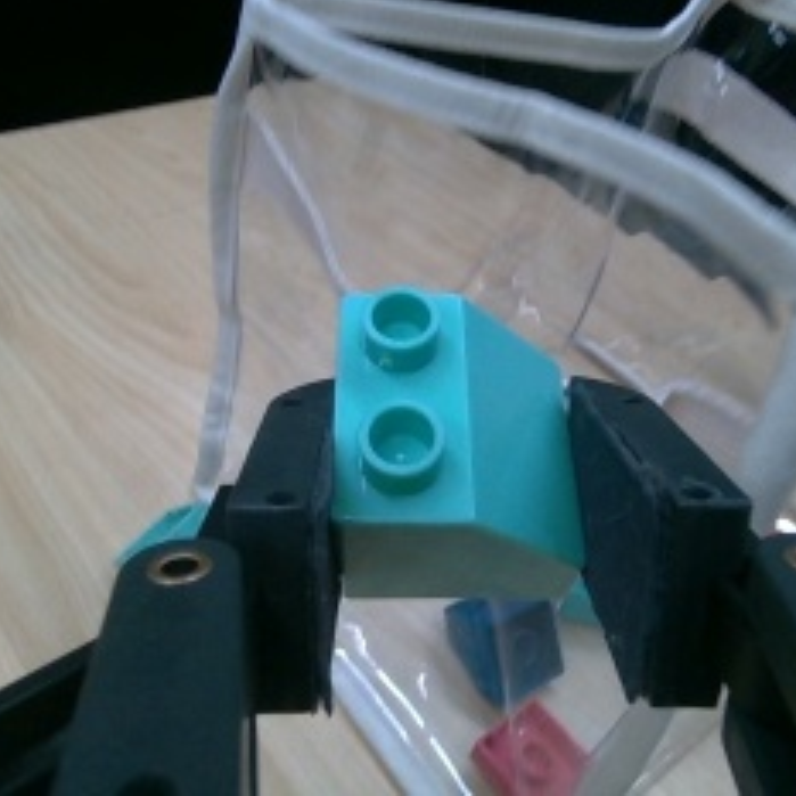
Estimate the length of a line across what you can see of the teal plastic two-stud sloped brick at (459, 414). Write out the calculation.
True size ≈ 4.0 cm
Edges: (456, 595), (462, 297)
Apparent size = sqrt((462 - 456)^2 + (595 - 297)^2) = 298 px
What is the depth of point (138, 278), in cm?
43.6
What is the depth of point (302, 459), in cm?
8.1
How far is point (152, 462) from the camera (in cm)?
33.7
